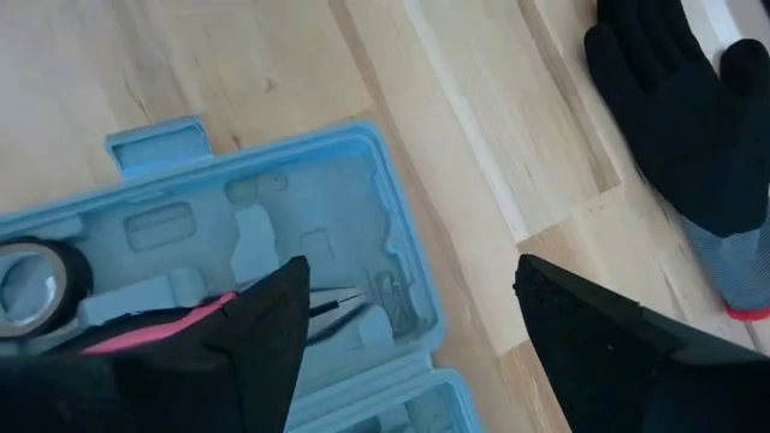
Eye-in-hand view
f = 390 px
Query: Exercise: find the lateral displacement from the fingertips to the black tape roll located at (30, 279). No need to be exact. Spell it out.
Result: Left by sixteen centimetres.
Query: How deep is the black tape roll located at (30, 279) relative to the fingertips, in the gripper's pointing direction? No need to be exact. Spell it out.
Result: Five centimetres.
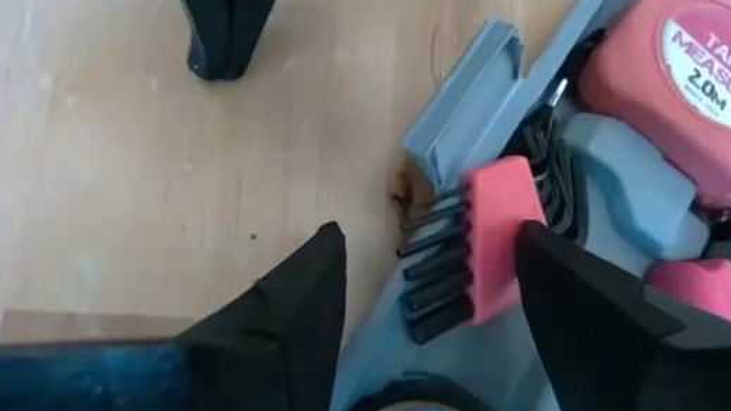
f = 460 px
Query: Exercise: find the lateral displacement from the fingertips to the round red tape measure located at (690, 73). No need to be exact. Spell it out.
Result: Right by seven centimetres.
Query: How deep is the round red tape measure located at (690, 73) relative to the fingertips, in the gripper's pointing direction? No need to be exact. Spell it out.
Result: Three centimetres.
